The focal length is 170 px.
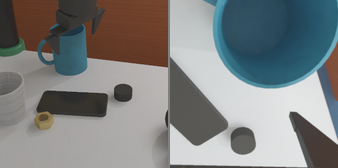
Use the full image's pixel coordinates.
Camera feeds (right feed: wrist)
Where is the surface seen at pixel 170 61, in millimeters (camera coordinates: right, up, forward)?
(-107, 29, 205)

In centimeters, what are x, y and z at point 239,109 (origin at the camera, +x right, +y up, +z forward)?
(-2.2, -3.9, 25.6)

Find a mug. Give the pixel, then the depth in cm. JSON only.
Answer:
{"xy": [275, 38], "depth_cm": 21.7}

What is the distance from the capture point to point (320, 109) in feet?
0.901

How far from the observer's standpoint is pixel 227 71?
9.02 inches

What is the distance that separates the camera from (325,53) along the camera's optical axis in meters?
0.127

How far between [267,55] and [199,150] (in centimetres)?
19.6

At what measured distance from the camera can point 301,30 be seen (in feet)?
0.561

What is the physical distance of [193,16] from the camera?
19.6cm

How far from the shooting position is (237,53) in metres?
0.195

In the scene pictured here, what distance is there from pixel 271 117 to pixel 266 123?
13 mm

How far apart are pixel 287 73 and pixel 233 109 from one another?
0.134m

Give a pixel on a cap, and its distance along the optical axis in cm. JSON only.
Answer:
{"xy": [243, 141], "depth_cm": 25.5}

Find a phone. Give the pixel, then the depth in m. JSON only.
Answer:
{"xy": [178, 100], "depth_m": 0.226}

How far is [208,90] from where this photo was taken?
236 mm

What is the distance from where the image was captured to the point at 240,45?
21.4cm

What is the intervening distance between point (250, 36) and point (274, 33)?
0.099ft
